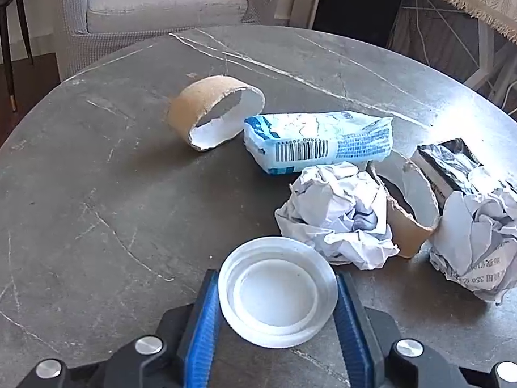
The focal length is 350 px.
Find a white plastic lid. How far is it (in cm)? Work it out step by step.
Position in the image: (275, 286)
Opposite edges: (277, 236), (277, 348)
Span in the image = 348 − 236 = 112 px
Physical span ≈ 3.9 cm
Depth = focal length × physical span ÷ span in the image = 350 × 3.9 ÷ 112 = 12.2 cm
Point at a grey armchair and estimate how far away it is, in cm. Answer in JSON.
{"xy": [96, 17], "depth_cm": 76.1}
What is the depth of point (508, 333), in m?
0.141
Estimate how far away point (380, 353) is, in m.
0.077
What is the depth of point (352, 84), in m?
0.290
